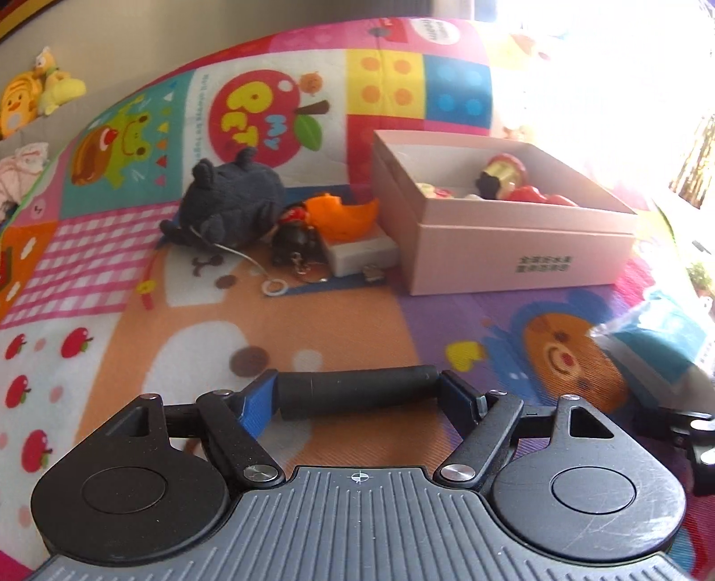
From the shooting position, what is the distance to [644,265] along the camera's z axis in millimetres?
257

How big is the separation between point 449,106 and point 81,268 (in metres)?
0.469

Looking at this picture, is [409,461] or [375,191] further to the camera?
[375,191]

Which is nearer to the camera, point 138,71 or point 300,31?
point 300,31

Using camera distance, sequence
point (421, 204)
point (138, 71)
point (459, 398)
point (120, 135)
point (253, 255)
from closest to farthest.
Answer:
point (459, 398) → point (421, 204) → point (253, 255) → point (120, 135) → point (138, 71)

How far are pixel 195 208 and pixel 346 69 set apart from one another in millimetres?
267

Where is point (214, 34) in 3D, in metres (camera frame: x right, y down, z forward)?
(-0.501, -0.912, 0.818)

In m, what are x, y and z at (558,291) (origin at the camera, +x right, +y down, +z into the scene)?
(0.155, -0.003, 0.226)

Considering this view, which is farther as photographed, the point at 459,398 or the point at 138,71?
the point at 138,71

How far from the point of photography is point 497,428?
2.98 inches

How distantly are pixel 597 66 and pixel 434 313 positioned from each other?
1.986 ft

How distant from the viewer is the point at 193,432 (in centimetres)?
8.3

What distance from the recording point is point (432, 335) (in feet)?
0.635

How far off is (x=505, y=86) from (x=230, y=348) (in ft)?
1.540

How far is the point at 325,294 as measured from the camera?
0.727ft

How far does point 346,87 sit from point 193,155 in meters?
0.201

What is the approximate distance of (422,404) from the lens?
148 mm

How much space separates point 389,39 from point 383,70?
0.195 ft

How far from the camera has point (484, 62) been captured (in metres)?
0.359

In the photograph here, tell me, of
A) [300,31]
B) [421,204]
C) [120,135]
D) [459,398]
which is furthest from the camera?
[300,31]

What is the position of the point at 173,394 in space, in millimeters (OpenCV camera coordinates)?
(-100, 54, 155)

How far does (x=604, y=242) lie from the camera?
204 mm

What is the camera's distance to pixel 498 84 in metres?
0.369
